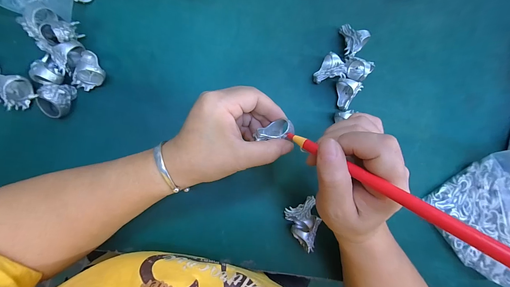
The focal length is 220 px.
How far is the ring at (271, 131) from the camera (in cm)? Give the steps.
Edge pixels: (253, 133), (294, 129)
True size ≈ 3.8 cm
Apparent size = sqrt((294 - 253)^2 + (133 - 129)^2) = 41 px
Depth = focal length * true size / apparent size = 220 * 3.8 / 41 = 20.4 cm
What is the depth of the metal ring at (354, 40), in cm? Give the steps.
Edge pixels: (348, 24), (348, 57)
True size ≈ 4.2 cm
Apparent size = 57 - 24 = 33 px
Depth = focal length * true size / apparent size = 220 * 4.2 / 33 = 28.0 cm
